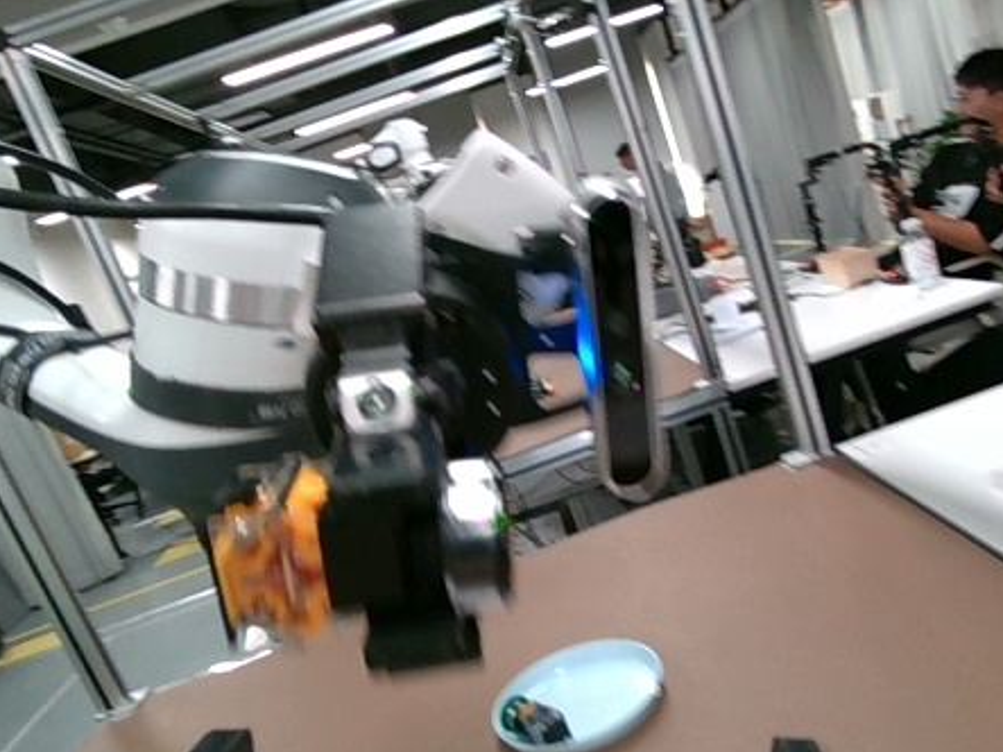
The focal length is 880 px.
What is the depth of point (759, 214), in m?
1.34
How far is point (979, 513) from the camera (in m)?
1.05
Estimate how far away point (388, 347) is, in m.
0.28
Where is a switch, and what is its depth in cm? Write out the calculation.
Position in the image: (279, 551)
Opposite edges: (267, 478), (272, 629)
Size in pixels = sqrt((272 - 267)**2 + (629 - 478)**2) = 151 px
Physical size ~ 4.7 cm
Depth = focal length * physical size / size in pixels = 880 * 4.7 / 151 = 27.4 cm
